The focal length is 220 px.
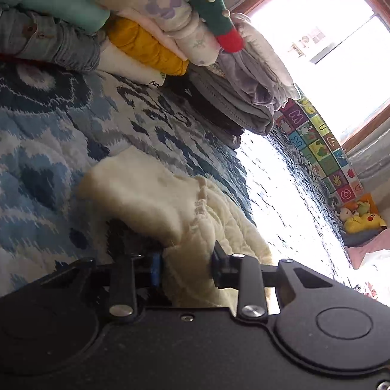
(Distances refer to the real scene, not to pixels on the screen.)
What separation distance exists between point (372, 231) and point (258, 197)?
166.0 centimetres

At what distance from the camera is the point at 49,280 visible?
0.070 m

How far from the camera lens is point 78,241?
0.455ft

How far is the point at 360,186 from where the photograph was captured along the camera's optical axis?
1.616 m

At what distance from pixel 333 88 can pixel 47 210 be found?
1977 mm

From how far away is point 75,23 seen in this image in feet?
0.589

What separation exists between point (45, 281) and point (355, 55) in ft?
7.252

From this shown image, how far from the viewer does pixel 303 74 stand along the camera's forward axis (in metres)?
1.448

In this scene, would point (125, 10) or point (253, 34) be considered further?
point (253, 34)

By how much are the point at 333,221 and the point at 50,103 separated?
1780mm

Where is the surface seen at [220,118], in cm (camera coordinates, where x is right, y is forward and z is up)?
(5.6, 47.3, 16.8)

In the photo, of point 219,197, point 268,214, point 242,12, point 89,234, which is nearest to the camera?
point 89,234

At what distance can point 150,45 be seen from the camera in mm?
284

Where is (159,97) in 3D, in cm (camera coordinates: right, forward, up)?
(-6.5, 38.6, 18.3)

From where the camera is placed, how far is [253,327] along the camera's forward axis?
5.4cm

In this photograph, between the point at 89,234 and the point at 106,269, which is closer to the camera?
the point at 106,269

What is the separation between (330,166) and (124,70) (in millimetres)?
1885

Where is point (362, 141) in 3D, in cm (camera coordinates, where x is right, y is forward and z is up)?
(145.4, 149.7, 45.8)

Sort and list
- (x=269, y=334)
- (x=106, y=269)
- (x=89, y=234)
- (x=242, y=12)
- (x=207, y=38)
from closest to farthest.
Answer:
(x=269, y=334), (x=106, y=269), (x=89, y=234), (x=207, y=38), (x=242, y=12)

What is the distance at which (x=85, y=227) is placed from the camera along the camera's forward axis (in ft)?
0.488

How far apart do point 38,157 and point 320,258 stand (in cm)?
72.6

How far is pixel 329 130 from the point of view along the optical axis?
152.7 cm

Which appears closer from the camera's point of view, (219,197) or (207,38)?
(219,197)
